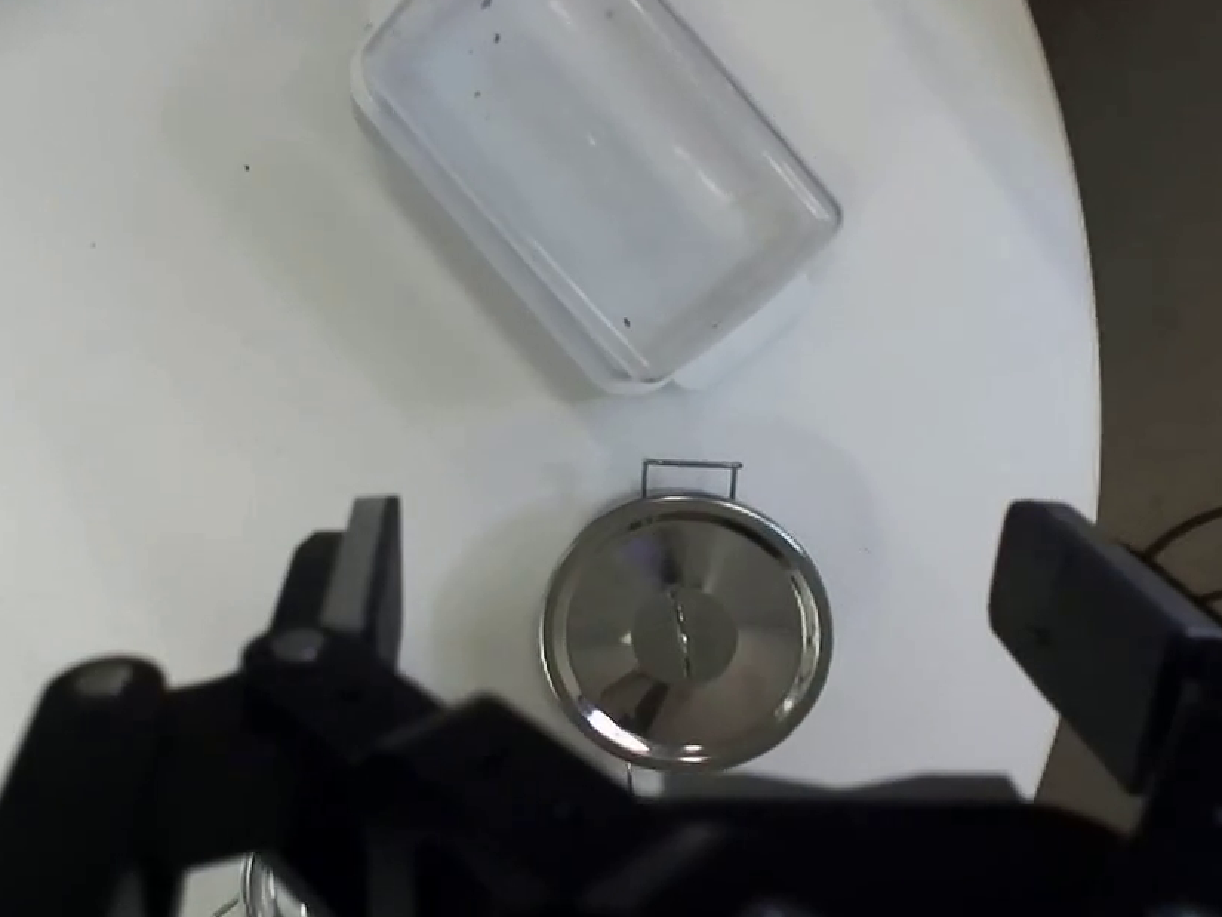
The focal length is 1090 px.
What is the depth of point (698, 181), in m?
0.390
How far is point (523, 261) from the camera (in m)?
0.394
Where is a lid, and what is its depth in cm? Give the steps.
Position in the image: (689, 611)
Edges: (542, 631), (830, 631)
Size in pixels = 830 − 542 = 288 px
Real size ≈ 9.8 cm
Distance = focal length × real size ÷ size in pixels = 1090 × 9.8 ÷ 288 = 37.1 cm
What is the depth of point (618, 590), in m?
0.380
